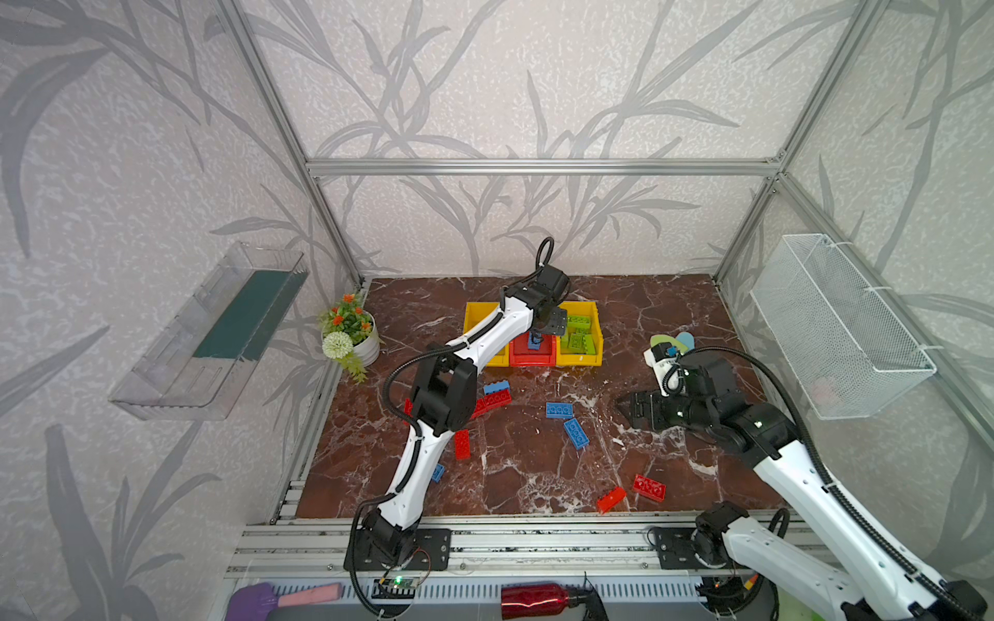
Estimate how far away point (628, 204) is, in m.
1.070
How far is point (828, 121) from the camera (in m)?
0.840
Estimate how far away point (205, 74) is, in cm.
68.6
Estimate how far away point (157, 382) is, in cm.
59.5
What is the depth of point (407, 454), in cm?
62.6
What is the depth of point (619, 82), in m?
0.834
